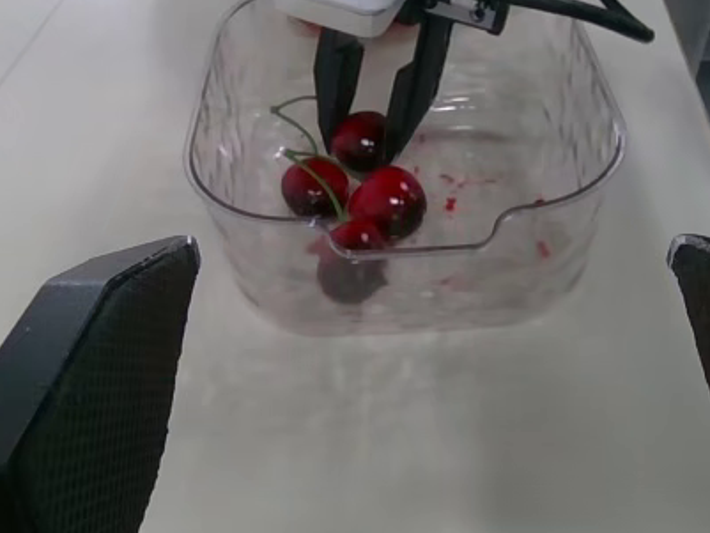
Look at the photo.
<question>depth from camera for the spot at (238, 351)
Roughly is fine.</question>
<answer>Roughly 27 cm</answer>
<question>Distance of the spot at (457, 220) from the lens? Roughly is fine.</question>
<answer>Roughly 30 cm</answer>
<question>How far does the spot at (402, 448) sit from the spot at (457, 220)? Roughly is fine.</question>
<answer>Roughly 10 cm</answer>
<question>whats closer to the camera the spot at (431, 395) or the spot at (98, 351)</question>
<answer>The spot at (98, 351)</answer>
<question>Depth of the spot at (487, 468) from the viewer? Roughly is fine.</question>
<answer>Roughly 23 cm</answer>
